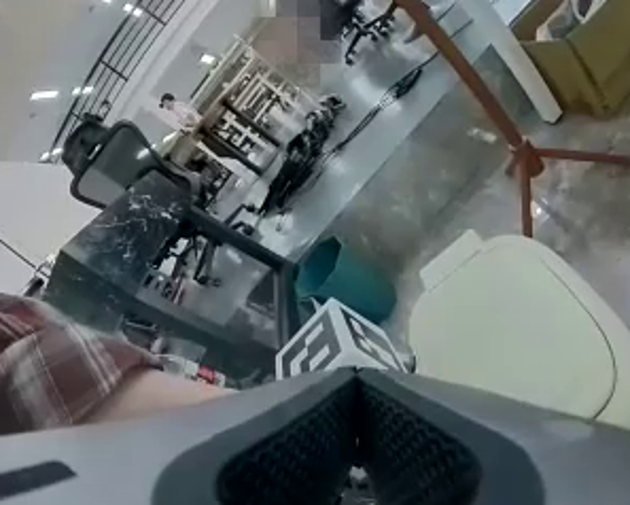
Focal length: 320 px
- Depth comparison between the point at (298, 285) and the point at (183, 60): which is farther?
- the point at (183, 60)
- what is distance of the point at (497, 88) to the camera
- 91.3 cm
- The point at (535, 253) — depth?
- 32.4 cm
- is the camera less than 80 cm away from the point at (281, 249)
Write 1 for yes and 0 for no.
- 0
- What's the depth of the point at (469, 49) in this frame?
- 93.6 cm
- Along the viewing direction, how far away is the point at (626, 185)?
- 56.5 cm
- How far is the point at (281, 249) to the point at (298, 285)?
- 36.5 cm
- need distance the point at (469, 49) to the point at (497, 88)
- 18.2 cm
